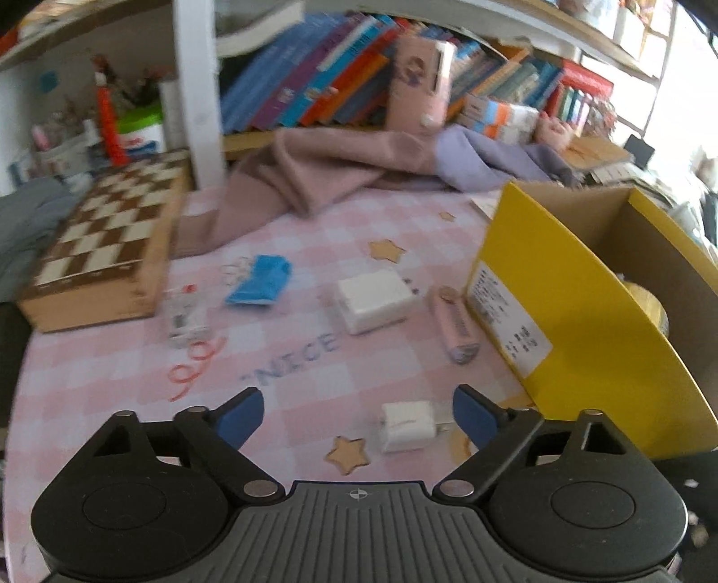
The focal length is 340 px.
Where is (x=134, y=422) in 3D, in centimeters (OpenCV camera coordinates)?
(-6.5, 3.2, 7.6)

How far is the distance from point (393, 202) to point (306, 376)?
0.253 m

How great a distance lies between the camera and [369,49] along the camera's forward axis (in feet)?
1.263

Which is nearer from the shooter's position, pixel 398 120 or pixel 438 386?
pixel 438 386

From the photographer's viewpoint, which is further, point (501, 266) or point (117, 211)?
point (117, 211)

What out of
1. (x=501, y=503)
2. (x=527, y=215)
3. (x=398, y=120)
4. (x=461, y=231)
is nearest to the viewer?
(x=501, y=503)

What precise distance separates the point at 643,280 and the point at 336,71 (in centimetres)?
49.8

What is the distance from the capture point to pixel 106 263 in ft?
0.720

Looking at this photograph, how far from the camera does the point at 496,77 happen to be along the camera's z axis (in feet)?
1.473

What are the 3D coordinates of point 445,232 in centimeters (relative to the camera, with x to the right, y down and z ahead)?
(9.4, -8.7, 35.9)

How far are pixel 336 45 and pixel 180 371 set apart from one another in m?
0.463

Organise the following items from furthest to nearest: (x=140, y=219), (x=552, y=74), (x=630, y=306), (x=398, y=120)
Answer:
(x=552, y=74), (x=398, y=120), (x=140, y=219), (x=630, y=306)

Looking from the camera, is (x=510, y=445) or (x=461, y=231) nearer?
(x=510, y=445)

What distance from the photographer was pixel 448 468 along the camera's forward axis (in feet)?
0.627

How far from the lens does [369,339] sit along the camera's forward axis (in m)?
0.255

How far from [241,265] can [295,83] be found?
307 millimetres

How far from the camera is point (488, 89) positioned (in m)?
0.464

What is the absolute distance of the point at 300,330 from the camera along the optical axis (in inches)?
10.02

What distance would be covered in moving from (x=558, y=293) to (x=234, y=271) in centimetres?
26.4

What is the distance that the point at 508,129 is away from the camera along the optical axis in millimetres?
484

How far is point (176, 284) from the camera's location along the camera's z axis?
27.6cm

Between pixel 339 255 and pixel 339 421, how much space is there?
16.5cm

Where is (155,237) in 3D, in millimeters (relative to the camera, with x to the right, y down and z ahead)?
(-185, -65, 257)
